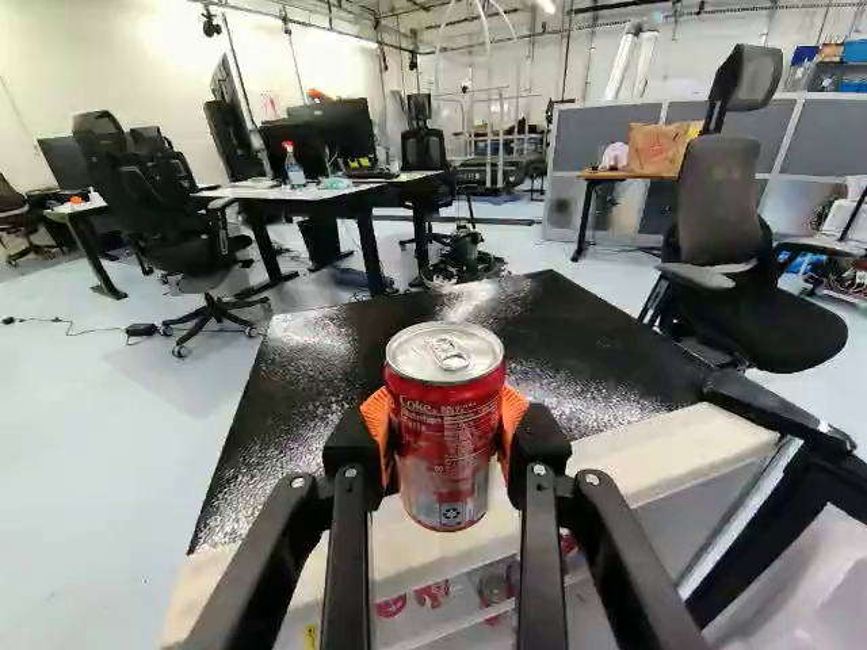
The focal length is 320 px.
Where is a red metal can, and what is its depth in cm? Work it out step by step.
Location: (449, 475)
Edge pixels: (445, 322), (445, 530)
Size in the image = 530 − 322 = 208 px
Physical size ≈ 11.2 cm
Distance = focal length × physical size ÷ size in the image = 320 × 11.2 ÷ 208 = 17.2 cm
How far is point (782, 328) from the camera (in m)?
1.01
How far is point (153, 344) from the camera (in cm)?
196.5
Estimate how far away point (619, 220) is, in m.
3.11
